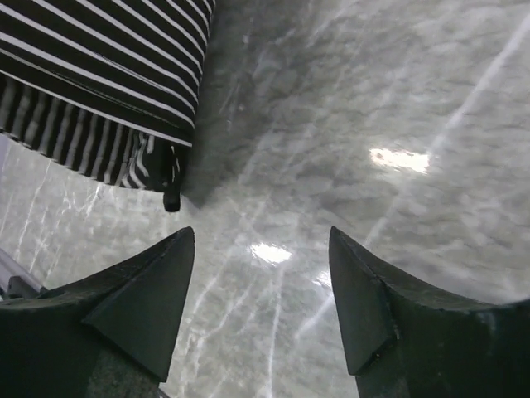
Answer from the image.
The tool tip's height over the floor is 7.3 cm.
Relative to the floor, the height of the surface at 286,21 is 0.0 cm.
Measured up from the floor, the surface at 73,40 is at 11.9 cm.
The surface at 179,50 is 5.4 cm above the floor.
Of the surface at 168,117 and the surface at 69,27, the surface at 69,27 is higher.
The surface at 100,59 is 10.4 cm above the floor.
